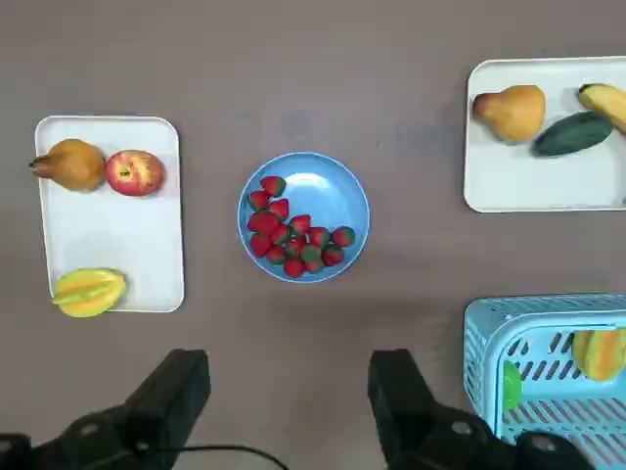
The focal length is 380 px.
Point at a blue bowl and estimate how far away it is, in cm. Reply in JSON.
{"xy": [323, 190], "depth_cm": 57.9}
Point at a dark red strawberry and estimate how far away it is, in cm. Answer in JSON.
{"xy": [259, 244], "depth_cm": 57.1}
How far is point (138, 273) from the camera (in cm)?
61.3
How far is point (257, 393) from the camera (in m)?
0.642
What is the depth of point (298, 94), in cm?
56.2
